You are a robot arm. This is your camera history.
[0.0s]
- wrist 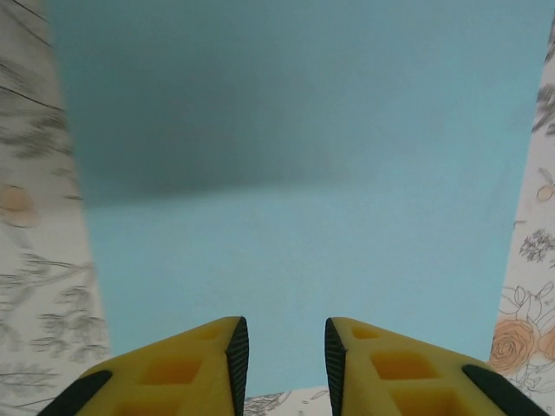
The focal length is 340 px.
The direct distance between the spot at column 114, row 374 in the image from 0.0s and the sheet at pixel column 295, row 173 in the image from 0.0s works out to 10 centimeters.
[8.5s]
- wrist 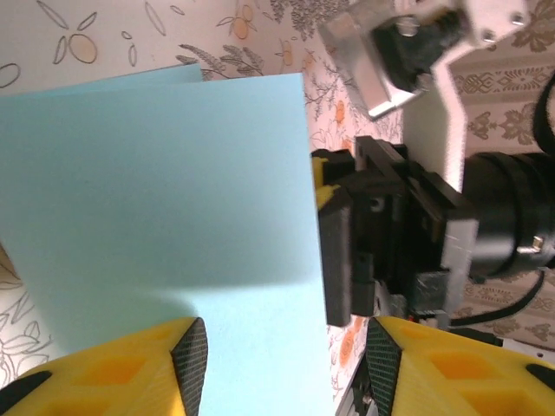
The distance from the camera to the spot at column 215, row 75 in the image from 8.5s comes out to 17 centimeters.
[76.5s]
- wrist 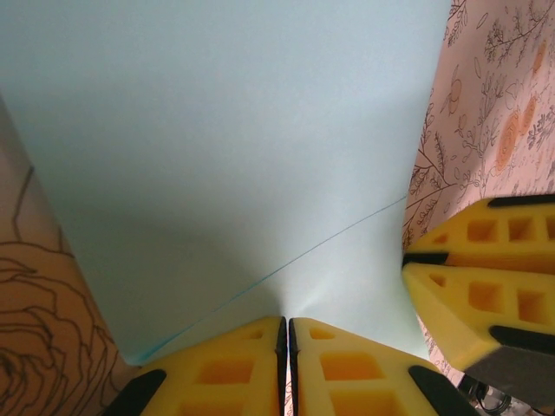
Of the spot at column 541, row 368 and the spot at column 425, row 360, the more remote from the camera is the spot at column 541, row 368.
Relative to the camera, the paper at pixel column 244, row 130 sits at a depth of 7 centimeters.
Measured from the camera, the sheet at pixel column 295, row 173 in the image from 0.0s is 14 centimeters away.
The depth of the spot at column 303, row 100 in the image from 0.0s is 14 centimeters.
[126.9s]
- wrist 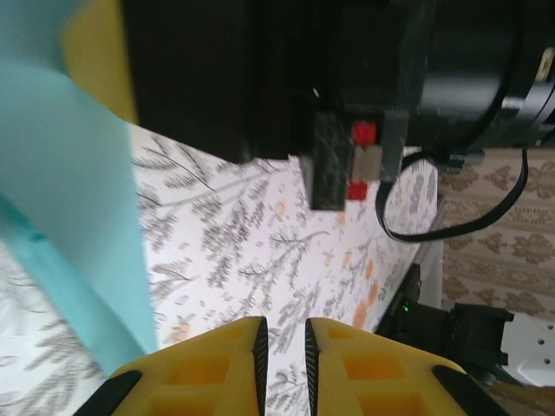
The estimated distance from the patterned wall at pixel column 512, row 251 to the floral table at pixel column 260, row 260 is 64 centimeters.
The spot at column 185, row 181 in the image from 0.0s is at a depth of 14 centimeters.
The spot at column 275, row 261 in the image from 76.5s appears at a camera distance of 8 centimeters.
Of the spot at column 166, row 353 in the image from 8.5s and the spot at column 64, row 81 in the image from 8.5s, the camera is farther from the spot at column 64, row 81 in the image from 8.5s.
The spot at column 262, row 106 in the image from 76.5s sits 7 centimeters from the camera.
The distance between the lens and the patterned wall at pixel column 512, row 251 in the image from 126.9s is 65 centimeters.
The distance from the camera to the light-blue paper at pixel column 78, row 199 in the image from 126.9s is 12 centimeters.
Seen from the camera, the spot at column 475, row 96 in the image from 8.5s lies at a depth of 56 centimeters.
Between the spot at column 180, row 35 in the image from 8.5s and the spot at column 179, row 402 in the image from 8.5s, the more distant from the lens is the spot at column 180, row 35 in the image from 8.5s.
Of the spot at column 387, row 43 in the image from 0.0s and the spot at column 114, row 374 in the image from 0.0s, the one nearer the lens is the spot at column 114, row 374 in the image from 0.0s.
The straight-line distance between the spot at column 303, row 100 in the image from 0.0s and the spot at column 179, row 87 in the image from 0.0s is 5 centimeters.
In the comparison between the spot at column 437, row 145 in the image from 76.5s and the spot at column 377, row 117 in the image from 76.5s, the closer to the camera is the spot at column 377, row 117 in the image from 76.5s.
